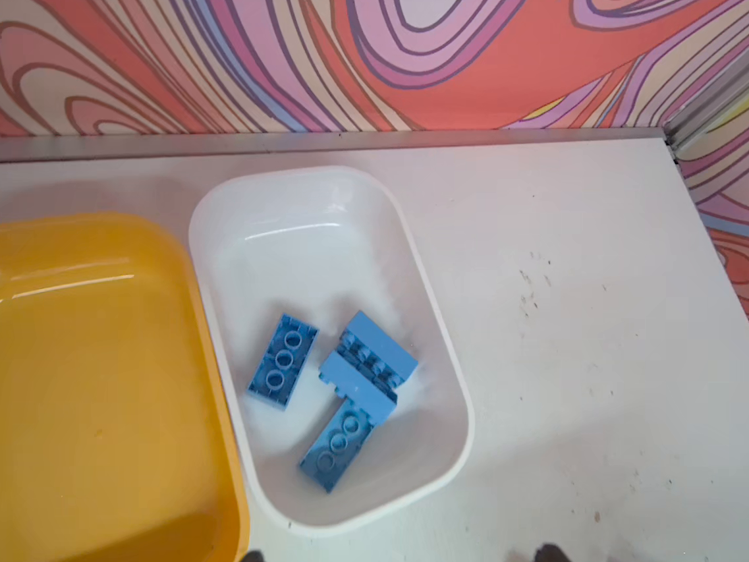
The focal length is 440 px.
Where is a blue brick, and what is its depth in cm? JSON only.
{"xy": [288, 348], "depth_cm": 34.4}
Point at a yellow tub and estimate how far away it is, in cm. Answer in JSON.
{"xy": [60, 505], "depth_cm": 28.8}
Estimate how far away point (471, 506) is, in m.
0.373
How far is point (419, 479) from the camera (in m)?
0.322
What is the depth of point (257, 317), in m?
0.362
